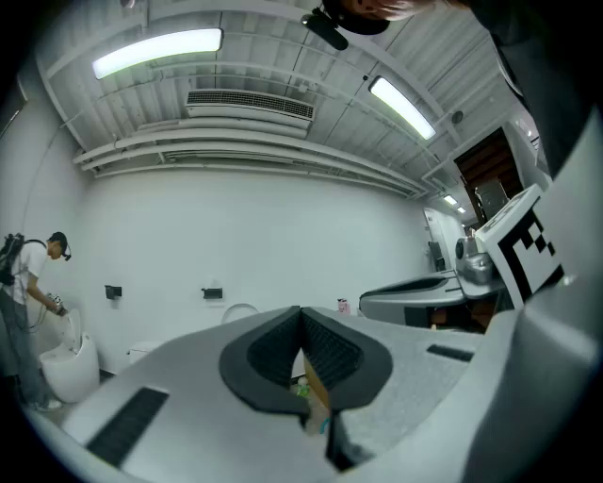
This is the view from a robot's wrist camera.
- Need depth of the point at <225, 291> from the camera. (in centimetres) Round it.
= 121
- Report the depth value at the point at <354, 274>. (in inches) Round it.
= 69
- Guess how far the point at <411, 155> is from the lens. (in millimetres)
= 2123
